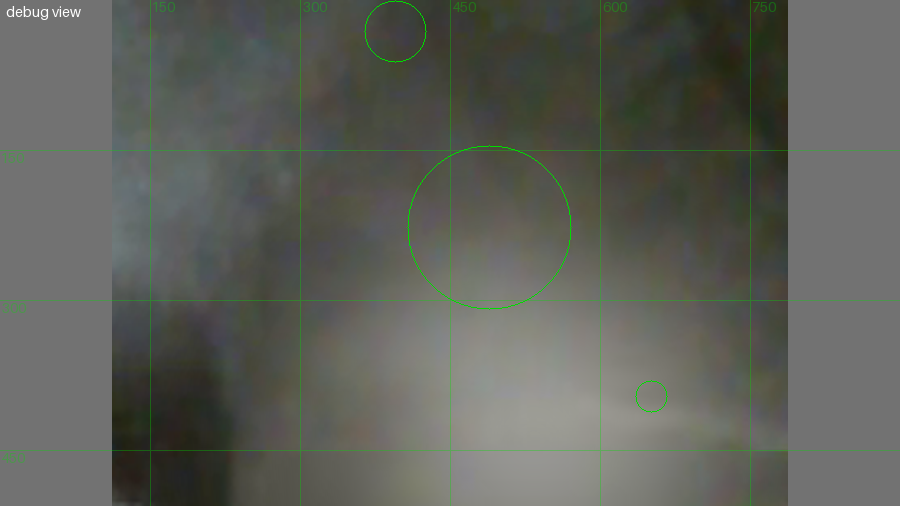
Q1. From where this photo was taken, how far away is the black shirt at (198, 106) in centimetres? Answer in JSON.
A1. {"result_cm": 8.3}

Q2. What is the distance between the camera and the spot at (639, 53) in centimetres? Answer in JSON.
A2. {"result_cm": 7.8}

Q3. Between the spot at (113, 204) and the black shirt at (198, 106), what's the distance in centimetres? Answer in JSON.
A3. {"result_cm": 1.3}

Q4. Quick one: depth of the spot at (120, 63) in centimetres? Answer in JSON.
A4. {"result_cm": 8.2}

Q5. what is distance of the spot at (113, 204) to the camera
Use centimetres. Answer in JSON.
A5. {"result_cm": 8.9}

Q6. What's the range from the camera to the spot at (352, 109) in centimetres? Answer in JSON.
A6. {"result_cm": 8.1}

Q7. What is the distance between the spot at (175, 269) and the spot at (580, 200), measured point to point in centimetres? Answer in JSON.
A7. {"result_cm": 3.5}

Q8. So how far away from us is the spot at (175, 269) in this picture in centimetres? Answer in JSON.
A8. {"result_cm": 9.1}

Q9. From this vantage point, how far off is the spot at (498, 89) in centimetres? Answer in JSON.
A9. {"result_cm": 8.0}

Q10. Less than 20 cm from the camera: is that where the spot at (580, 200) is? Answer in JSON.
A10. {"result": true}

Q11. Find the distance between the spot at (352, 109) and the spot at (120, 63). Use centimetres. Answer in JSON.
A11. {"result_cm": 1.9}

